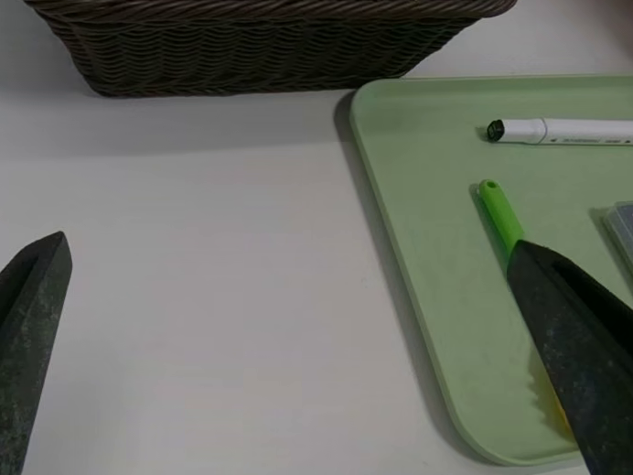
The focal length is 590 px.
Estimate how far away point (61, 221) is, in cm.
34.2
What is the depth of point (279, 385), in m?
0.309
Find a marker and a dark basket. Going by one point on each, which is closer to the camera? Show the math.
Marker: at (521, 131), depth ≈ 40.5 cm
Dark basket: at (184, 16), depth ≈ 29.7 cm
Comparison: 29.7 < 40.5
Answer: dark basket
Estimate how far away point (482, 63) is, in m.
0.460
